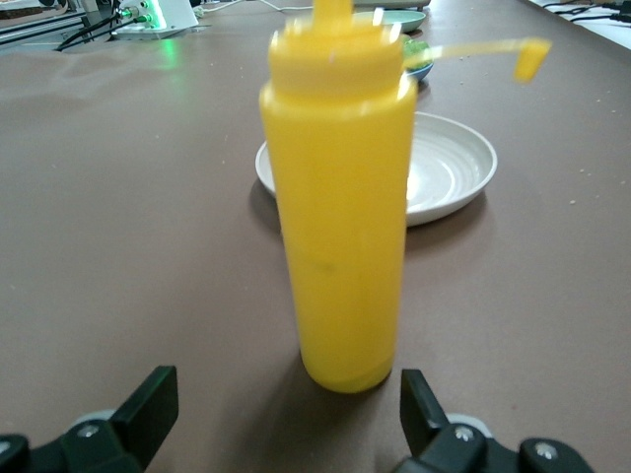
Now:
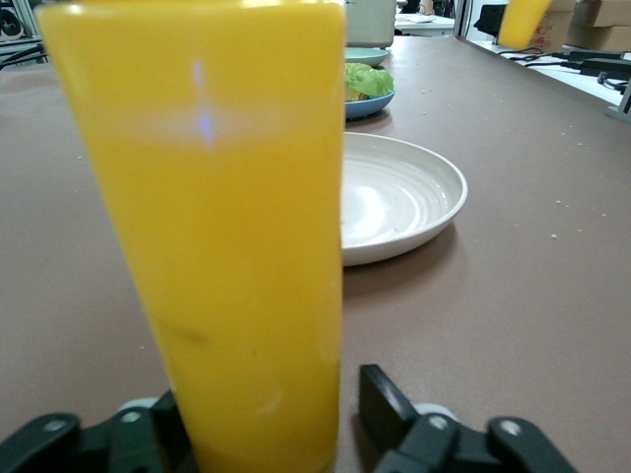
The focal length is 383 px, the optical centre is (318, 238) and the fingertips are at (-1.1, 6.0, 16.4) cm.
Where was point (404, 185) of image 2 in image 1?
[442, 158]
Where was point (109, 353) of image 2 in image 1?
[223, 291]
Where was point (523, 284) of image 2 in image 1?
[540, 242]
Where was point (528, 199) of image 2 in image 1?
[554, 168]
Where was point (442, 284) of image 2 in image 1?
[472, 242]
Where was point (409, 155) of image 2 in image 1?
[447, 130]
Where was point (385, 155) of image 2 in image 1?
[425, 130]
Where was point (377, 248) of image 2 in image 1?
[419, 214]
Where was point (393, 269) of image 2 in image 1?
[431, 231]
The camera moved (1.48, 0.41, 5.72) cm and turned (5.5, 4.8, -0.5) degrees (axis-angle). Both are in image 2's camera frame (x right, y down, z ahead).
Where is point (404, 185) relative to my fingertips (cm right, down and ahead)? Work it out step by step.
In image 1: (442, 158)
Lens distortion: small
Without the rotation = (442, 158) rotated by (-5.5, -4.8, 0.5) degrees = (406, 198)
Disparity in y = 198 - 185 = 13 px
Pixels from centre = 198 - 238 = -40 px
Depth = (focal length * move down - pixels from centre * move ahead) / disparity = (383 * 0.41 - (-40) * 5.72) / 13 = (157.03 - (-228.8)) / 13 = 385.83 / 13 = 29.7 cm
Right of the camera = (x - centre x) * depth / focal length = (404 - 318) * 29.7 / 383 = 6.7 cm
Down from the camera = (y - centre y) * depth / focal length = (185 - 238) * 29.7 / 383 = -4.1 cm
Offset = (right, down, depth) - fingertips = (6.7, -4.1, 29.7) - (-1.1, 6.0, 16.4) = (7.8, -10.1, 13.3) cm
Between the fingers? no
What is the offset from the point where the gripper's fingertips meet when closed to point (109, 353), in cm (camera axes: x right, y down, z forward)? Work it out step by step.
In image 1: (223, 291)
Lens distortion: small
Without the rotation = (223, 291) rotated by (-5.5, -4.8, 0.5) degrees = (185, 330)
Disparity in x = 185 - 109 = 76 px
Pixels from centre = 185 - 318 = -133 px
Depth = (focal length * move right - pixels from centre * move ahead) / disparity = (383 * 1.48 - (-133) * 5.72) / 76 = (566.84 - (-760.76)) / 76 = 1327.6 / 76 = 17.5 cm
Right of the camera = (x - centre x) * depth / focal length = (109 - 318) * 17.5 / 383 = -9.5 cm
Down from the camera = (y - centre y) * depth / focal length = (353 - 238) * 17.5 / 383 = 5.3 cm
Offset = (right, down, depth) - fingertips = (-9.5, 5.3, 17.5) - (-1.1, 6.0, 16.4) = (-8.4, -0.7, 1.1) cm
Between the fingers? no
